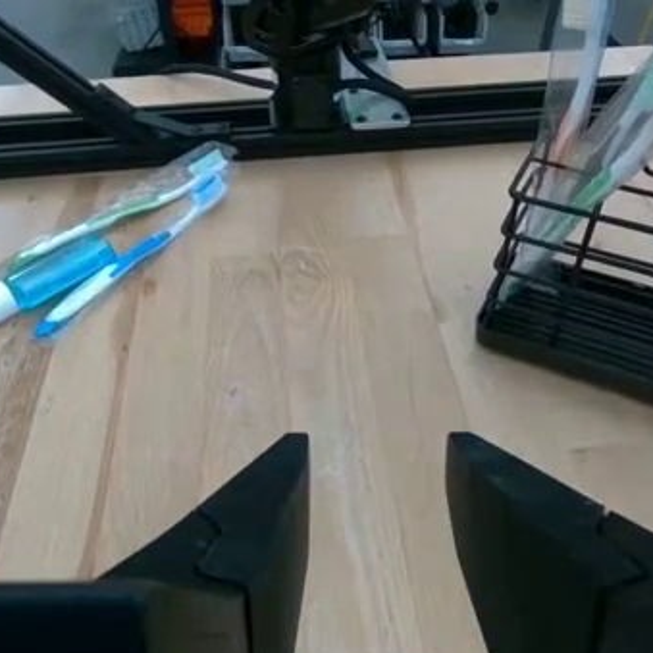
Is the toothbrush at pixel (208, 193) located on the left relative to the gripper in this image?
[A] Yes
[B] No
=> [A] Yes
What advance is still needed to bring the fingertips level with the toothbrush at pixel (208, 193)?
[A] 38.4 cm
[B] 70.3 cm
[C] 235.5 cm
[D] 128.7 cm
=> [A] 38.4 cm
